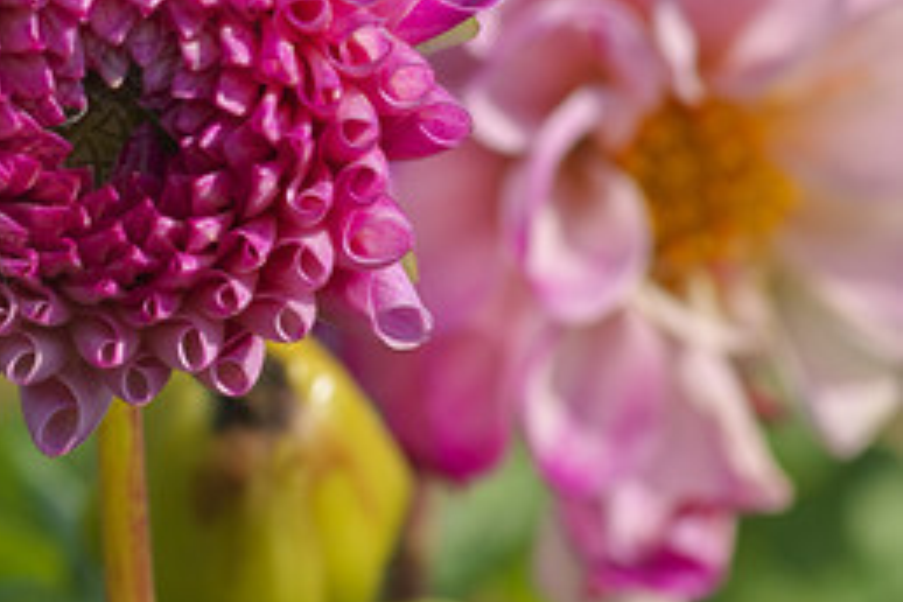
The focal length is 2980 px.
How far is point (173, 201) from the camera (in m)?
0.227
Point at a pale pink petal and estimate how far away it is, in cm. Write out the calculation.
Position in the image: (579, 218)
Endpoints: (561, 106), (593, 316)
Apparent size = sqrt((593 - 561)^2 + (316 - 106)^2) = 212 px
Physical size ≈ 2.4 cm
Distance from the camera = focal length * physical size / apparent size = 2980 * 2.4 / 212 = 33.7 cm
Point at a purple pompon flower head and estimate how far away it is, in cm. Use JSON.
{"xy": [152, 85], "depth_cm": 22.9}
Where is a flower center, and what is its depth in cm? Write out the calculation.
Position in the image: (705, 187)
Endpoints: (698, 106), (715, 274)
Apparent size = sqrt((715 - 698)^2 + (274 - 106)^2) = 169 px
Physical size ≈ 2.1 cm
Distance from the camera = focal length * physical size / apparent size = 2980 * 2.1 / 169 = 37.0 cm
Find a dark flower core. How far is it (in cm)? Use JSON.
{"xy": [110, 127], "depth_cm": 23.5}
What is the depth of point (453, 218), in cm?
33.2
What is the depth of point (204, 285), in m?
0.226
